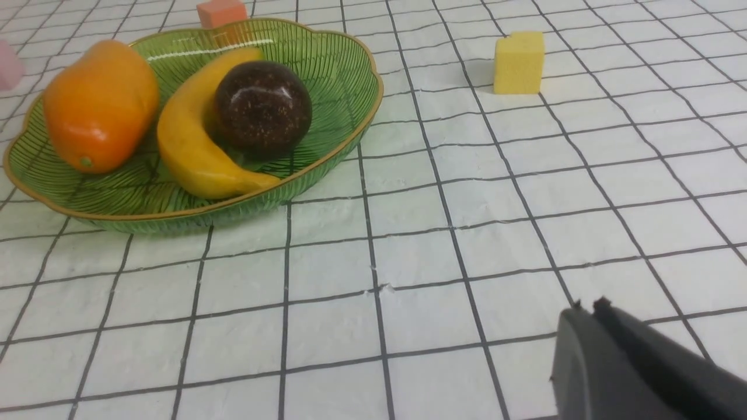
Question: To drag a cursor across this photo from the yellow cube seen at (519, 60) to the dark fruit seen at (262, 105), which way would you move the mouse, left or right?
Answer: Left.

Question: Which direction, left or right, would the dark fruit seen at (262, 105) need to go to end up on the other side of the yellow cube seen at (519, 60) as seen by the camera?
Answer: Right.

